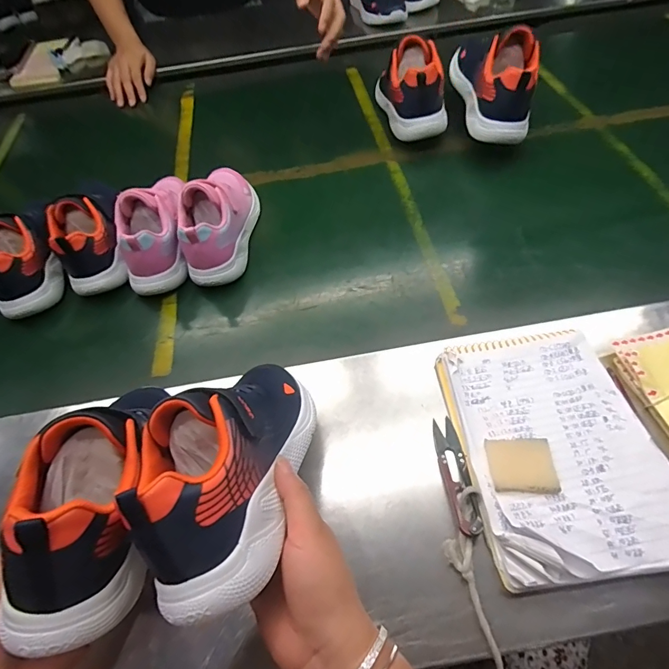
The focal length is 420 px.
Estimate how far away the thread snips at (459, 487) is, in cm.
36.4
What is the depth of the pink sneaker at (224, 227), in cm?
56.6
